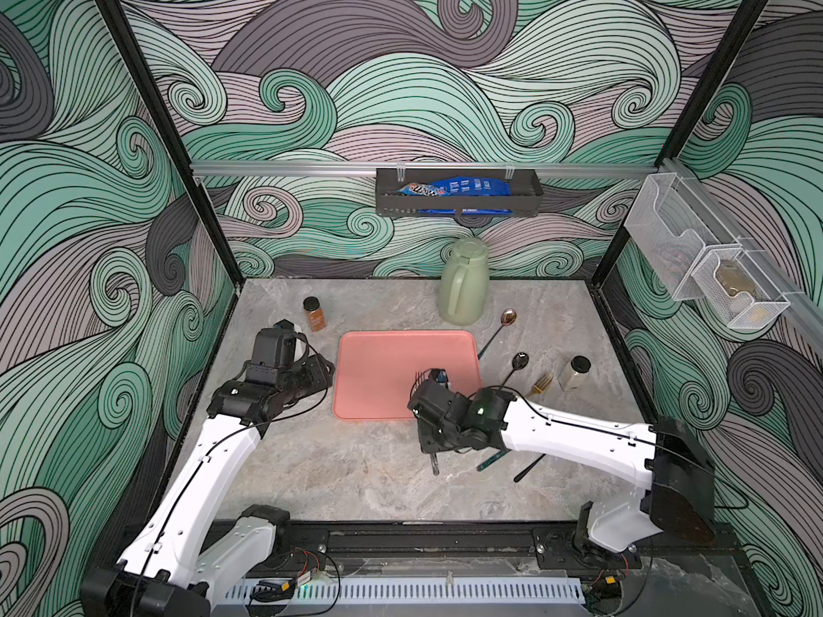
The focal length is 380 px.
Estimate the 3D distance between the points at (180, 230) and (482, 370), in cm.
86.4
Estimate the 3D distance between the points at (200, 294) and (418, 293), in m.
0.630
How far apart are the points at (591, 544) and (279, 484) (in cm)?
61.8
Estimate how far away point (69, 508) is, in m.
0.641
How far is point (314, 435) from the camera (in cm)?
90.3
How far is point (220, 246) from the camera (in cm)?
114.3
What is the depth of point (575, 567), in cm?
73.0
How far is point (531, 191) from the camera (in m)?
0.957
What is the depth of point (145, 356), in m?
0.828
